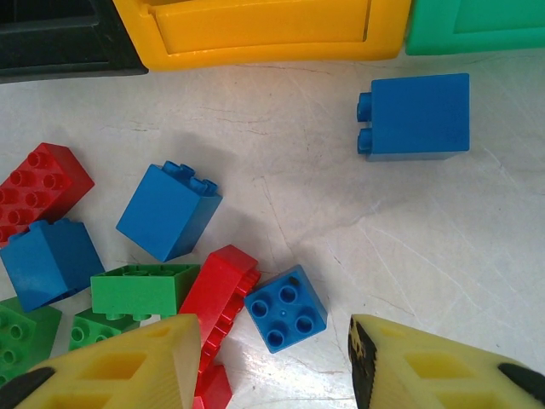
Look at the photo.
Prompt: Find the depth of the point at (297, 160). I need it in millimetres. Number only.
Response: 181

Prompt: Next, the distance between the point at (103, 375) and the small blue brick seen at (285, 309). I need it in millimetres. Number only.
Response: 105

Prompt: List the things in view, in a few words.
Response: red, blue and green toy bricks; black, yellow and green bins; yellow gripper fingers

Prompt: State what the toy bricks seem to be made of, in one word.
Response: plastic

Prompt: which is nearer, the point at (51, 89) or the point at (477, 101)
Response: point at (477, 101)

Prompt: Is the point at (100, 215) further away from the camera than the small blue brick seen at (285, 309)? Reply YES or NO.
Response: YES

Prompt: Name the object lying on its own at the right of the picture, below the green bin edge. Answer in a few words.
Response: a blue toy brick

